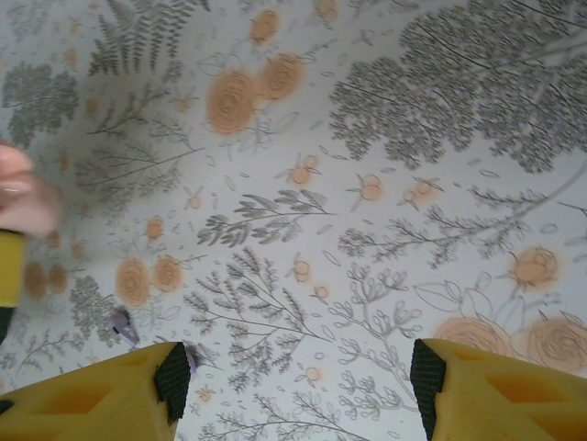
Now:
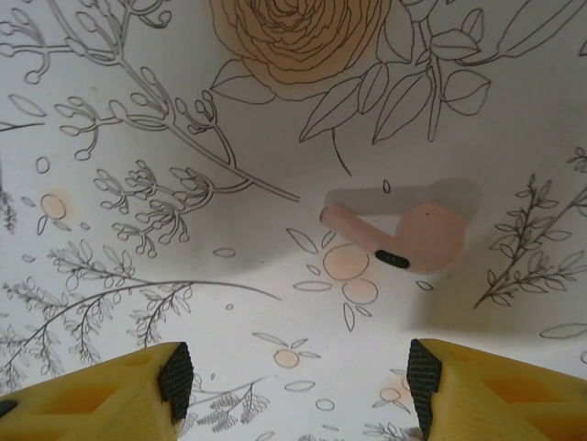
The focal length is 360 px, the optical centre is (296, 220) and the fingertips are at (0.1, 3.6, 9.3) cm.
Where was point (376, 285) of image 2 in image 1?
out of view
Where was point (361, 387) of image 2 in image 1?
out of view
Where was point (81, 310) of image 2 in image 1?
[292, 426]
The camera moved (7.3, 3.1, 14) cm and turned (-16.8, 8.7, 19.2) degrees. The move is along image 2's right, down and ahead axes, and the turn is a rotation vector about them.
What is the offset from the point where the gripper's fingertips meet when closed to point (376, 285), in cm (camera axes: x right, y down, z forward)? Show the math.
Match in image 1: out of view, so can't triangulate
Depth by eye ≈ 9.9 cm
Right of the camera = (x - centre x) * depth / focal length = (376 - 296) * 9.9 / 360 = 2.2 cm
Down from the camera = (y - centre y) * depth / focal length = (285 - 220) * 9.9 / 360 = 1.8 cm
Offset = (right, down, depth) - fingertips = (2.2, 1.8, 9.9) - (0.1, 3.6, 9.3) = (2.1, -1.8, 0.6) cm
Between the fingers? maybe
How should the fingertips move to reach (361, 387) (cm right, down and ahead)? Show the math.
Match in image 1: out of view, so can't triangulate
Depth by eye ≈ 11.5 cm
Right of the camera = (x - centre x) * depth / focal length = (361 - 296) * 11.5 / 360 = 2.1 cm
Down from the camera = (y - centre y) * depth / focal length = (387 - 220) * 11.5 / 360 = 5.3 cm
Offset = (right, down, depth) - fingertips = (2.1, 5.3, 11.5) - (0.1, 3.6, 9.3) = (2.0, 1.7, 2.2) cm
Between the fingers? no
